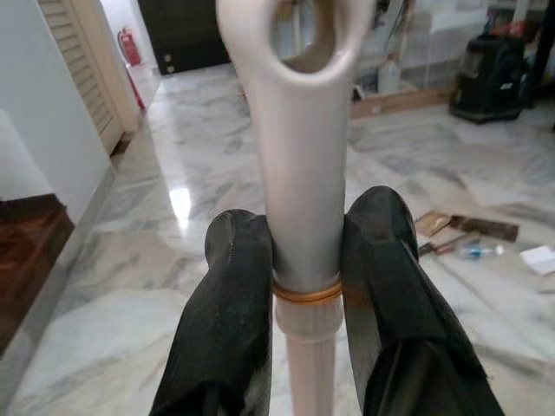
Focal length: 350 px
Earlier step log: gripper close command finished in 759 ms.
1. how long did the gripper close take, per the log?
759 ms
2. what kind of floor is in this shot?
Shiny, marble-look floor
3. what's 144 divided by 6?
144 divided by 6 is 24.
4. Tell me how far into the scene point 504,358 sits, measured from the camera.
Maybe 86 centimetres.
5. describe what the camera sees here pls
Two black gripper fingers hold a pale handle with a hole at its top, above a glossy marble-look floor with a few items lying on it.
6. Let me know the depth of the cream broom handle at pixel 299,164.
Maybe 8 centimetres.
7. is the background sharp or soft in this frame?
Soft and a bit blurry
